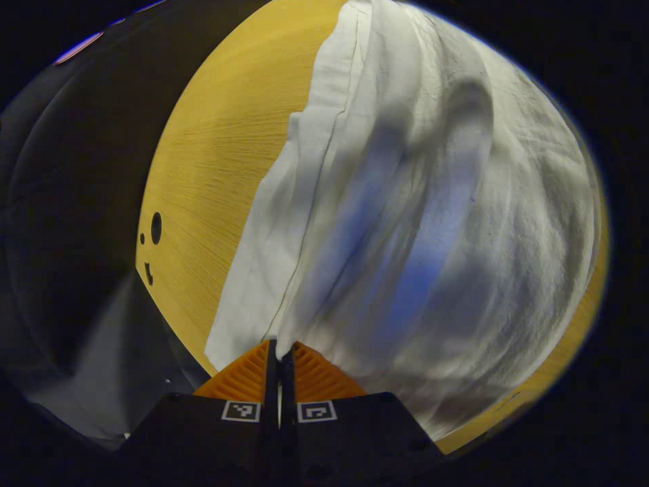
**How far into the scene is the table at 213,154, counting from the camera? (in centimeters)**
~20.2 centimeters.

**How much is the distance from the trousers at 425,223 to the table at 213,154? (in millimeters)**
~223 millimeters.

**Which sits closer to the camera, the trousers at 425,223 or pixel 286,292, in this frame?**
The trousers at 425,223.

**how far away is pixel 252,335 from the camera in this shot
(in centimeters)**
~14.8 centimeters.

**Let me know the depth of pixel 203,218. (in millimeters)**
~201 millimeters.

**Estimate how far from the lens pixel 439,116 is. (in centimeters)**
~8.9 centimeters.

